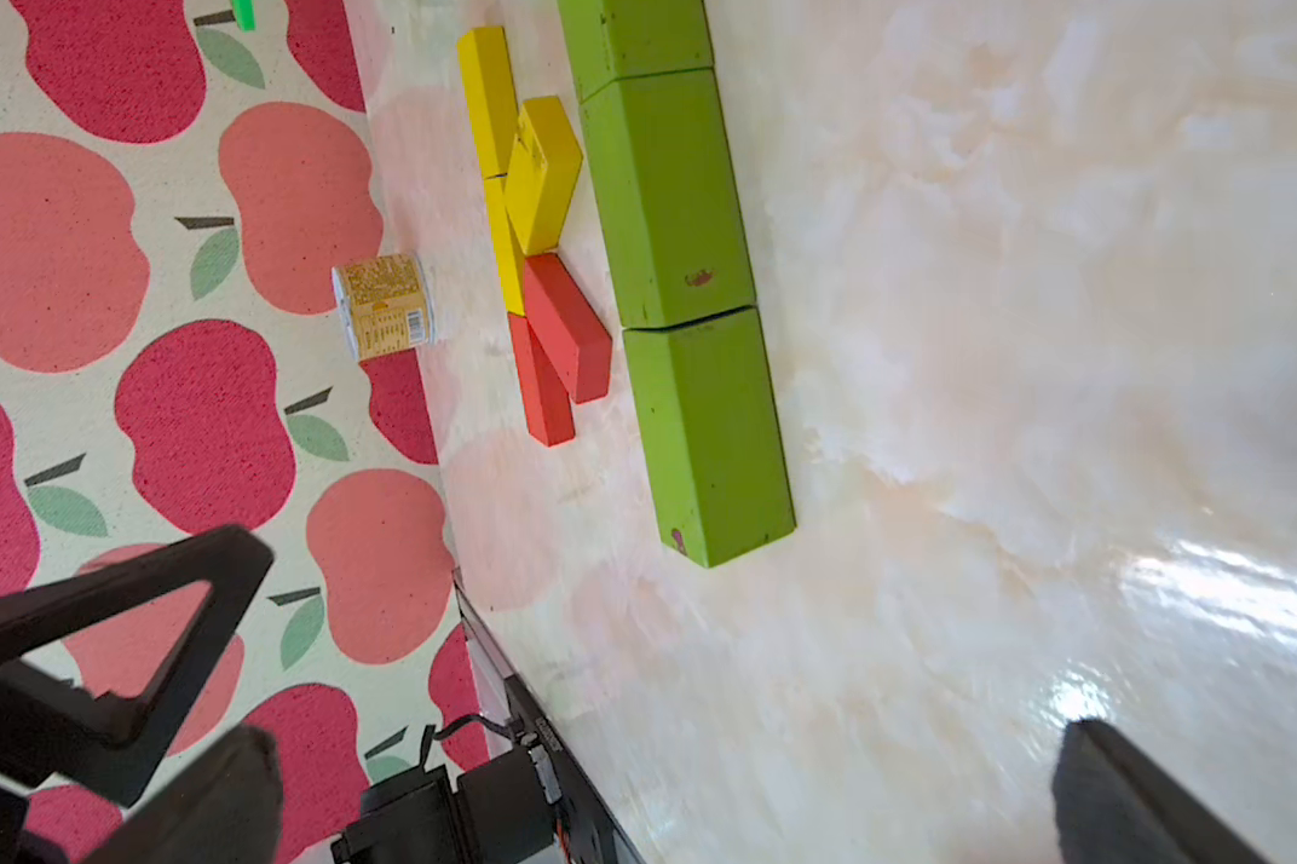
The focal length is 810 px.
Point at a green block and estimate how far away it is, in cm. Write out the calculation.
Pixel: (703, 378)
Edge pixels: (690, 325), (733, 555)
Size in pixels = √((733 − 690)² + (555 − 325)²) = 234 px
Real size ≈ 5.9 cm
Depth = focal length × real size ÷ size in pixels = 810 × 5.9 ÷ 234 = 20.4 cm
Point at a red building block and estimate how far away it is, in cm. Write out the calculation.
Pixel: (558, 433)
Edge pixels: (531, 327), (554, 444)
Size in pixels = √((554 − 531)² + (444 − 327)²) = 119 px
Real size ≈ 5.3 cm
Depth = focal length × real size ÷ size in pixels = 810 × 5.3 ÷ 119 = 36.1 cm
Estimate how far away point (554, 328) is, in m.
0.336
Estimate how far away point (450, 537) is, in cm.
84.1
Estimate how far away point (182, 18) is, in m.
0.720
